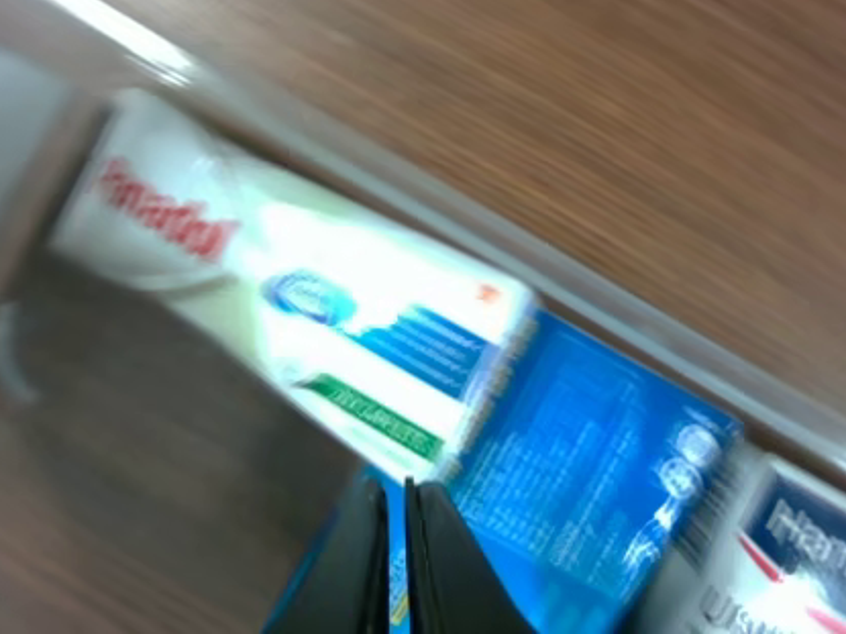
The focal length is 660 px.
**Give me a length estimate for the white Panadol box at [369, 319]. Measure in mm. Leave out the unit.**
119

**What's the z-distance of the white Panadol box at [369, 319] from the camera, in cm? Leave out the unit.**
16.2

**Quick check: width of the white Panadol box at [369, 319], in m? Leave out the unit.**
0.048

